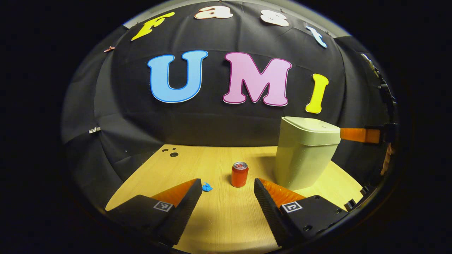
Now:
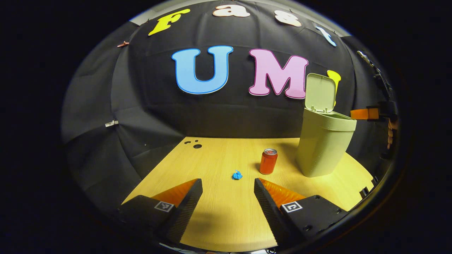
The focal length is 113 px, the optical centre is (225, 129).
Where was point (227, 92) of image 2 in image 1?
[202, 100]
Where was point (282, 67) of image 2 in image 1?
[261, 72]
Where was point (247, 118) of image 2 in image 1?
[222, 127]
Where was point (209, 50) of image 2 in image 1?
[183, 55]
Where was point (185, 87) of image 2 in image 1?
[159, 95]
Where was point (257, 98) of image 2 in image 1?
[232, 106]
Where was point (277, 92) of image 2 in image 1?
[254, 100]
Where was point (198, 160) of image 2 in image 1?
[173, 169]
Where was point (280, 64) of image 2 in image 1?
[258, 69]
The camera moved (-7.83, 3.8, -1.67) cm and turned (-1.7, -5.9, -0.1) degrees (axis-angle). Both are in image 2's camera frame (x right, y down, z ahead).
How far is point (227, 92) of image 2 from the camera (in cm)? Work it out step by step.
In image 1: (202, 100)
Lens distortion: too large to triangulate
Depth by eye ≈ 57.0 cm
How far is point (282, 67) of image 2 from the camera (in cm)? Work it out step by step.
In image 1: (261, 72)
Lens distortion: too large to triangulate
Depth by eye ≈ 46.7 cm
